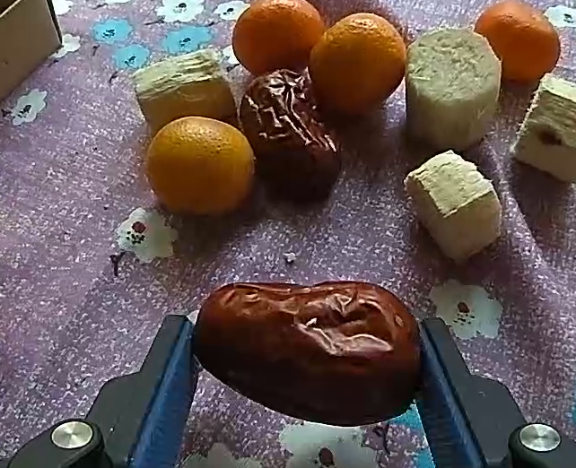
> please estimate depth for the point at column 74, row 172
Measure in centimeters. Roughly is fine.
19 cm
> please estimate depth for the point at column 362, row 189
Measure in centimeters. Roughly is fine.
18 cm
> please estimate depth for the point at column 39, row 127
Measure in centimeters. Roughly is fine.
21 cm
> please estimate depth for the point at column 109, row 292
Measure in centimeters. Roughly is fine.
16 cm
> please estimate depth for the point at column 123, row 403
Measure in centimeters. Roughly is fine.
9 cm
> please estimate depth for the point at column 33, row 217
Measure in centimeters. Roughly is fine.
18 cm
